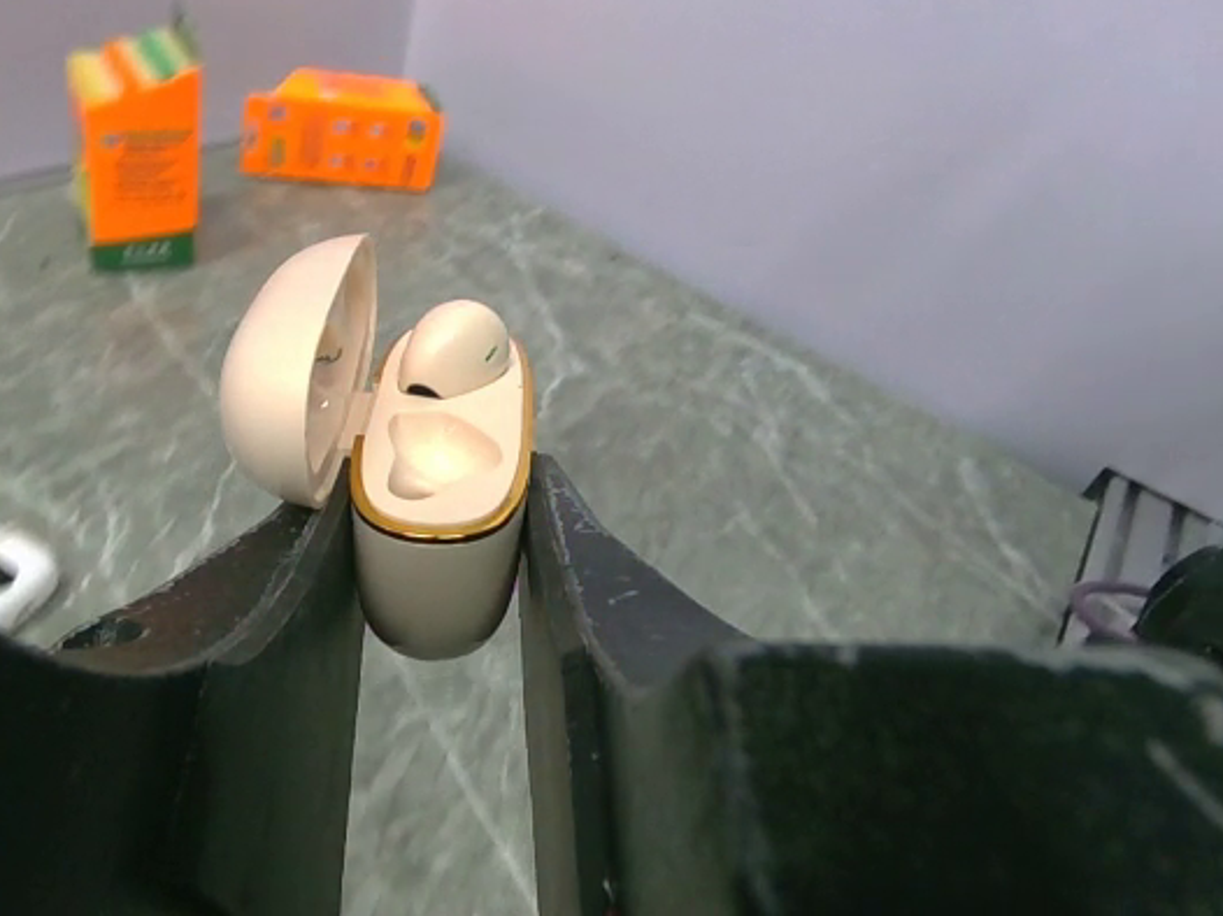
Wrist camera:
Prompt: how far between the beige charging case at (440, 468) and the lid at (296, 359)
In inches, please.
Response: Approx. 0.9 inches

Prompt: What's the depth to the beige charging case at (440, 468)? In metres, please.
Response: Approx. 0.116 metres

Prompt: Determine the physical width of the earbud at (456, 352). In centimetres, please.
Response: Approx. 1.5 centimetres

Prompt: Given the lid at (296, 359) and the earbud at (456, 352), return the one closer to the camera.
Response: The lid

